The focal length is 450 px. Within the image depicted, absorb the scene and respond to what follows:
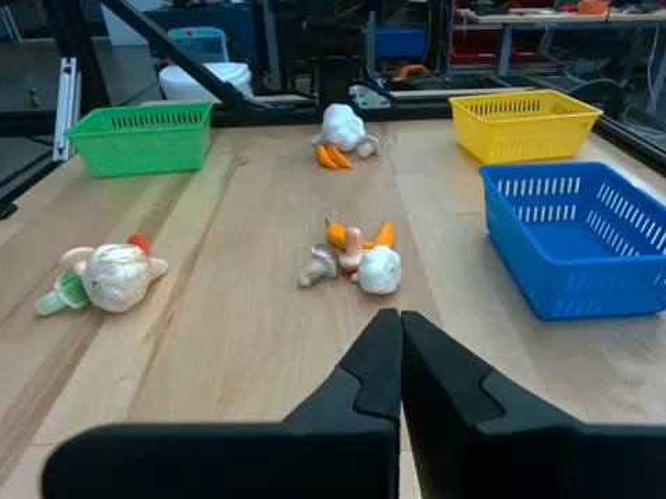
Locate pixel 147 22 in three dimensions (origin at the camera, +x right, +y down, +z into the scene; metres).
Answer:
(-0.255, -0.313, 0.633)

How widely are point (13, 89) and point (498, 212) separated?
3865mm

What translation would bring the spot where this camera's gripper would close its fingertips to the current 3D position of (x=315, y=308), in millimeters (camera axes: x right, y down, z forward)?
(-29, 23, 214)

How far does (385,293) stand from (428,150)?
1.058 ft

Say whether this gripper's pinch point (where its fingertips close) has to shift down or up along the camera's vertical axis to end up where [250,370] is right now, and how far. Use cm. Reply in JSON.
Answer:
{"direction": "down", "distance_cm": 5.5}

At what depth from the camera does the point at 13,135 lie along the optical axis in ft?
2.35

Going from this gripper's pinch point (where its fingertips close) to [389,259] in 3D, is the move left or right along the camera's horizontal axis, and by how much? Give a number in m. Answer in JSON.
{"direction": "right", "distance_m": 0.023}

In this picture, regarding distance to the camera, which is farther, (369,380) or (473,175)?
(473,175)

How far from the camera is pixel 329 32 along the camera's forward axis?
609 millimetres

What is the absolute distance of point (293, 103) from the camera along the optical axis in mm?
741

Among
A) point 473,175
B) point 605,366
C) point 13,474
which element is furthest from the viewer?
point 473,175

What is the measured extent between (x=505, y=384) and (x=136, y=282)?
0.980ft

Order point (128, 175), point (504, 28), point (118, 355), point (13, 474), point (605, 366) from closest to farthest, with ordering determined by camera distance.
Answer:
point (13, 474), point (605, 366), point (118, 355), point (128, 175), point (504, 28)

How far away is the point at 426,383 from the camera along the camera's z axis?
0.08m

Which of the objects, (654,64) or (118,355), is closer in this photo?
(118,355)

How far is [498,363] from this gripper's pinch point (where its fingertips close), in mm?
187

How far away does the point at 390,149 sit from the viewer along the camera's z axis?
0.59 meters

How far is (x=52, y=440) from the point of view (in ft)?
0.80

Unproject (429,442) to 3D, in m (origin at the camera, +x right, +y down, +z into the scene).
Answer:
(0.016, 0.033, 0.075)

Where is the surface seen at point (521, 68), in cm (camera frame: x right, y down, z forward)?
(150.2, -144.6, 349.5)

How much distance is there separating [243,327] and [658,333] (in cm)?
27.5

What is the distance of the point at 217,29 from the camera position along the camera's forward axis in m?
2.48

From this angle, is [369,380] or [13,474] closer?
[369,380]

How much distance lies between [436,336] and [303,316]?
0.765 feet

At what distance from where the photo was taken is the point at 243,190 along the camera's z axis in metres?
0.50

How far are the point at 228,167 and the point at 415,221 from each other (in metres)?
0.26

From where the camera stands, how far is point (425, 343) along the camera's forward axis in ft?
0.28
